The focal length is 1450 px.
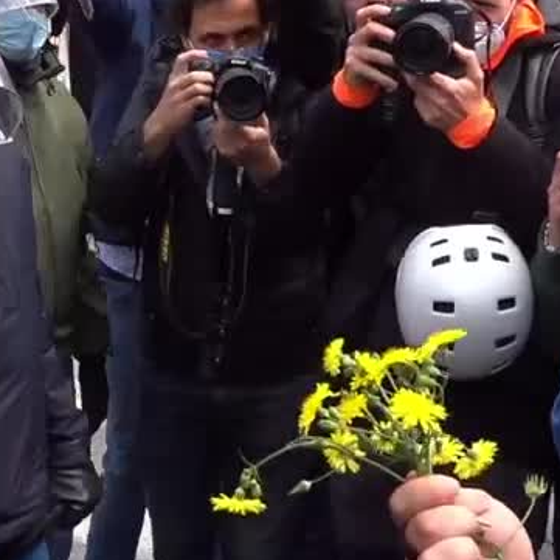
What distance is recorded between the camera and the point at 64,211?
293 cm

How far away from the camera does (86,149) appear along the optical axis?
308 centimetres

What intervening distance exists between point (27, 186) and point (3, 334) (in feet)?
0.98

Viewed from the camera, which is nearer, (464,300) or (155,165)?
(464,300)

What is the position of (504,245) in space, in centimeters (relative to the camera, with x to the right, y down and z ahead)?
(40, -6, 261)

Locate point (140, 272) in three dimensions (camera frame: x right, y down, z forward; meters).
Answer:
(-0.31, -0.02, 3.25)

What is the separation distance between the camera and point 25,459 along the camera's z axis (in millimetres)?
2429

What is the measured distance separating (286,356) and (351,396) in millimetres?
1793

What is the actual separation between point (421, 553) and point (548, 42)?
1.89 meters

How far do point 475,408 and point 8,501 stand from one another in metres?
0.88

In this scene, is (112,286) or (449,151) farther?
(112,286)

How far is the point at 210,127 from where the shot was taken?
3.02m

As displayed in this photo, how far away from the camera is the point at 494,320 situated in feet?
8.30

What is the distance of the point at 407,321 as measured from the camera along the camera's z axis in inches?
103

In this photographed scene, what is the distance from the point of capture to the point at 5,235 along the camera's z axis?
7.83ft

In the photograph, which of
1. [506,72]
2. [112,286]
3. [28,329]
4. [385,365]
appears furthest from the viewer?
[112,286]

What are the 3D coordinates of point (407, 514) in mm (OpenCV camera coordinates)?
(105, 195, 1217)

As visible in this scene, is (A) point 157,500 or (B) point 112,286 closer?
(A) point 157,500

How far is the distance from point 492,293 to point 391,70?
51 cm

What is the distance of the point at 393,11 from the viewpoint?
8.81ft

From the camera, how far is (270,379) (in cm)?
303

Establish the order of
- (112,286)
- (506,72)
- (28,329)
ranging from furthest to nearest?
(112,286) → (506,72) → (28,329)

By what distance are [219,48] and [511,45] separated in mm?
604
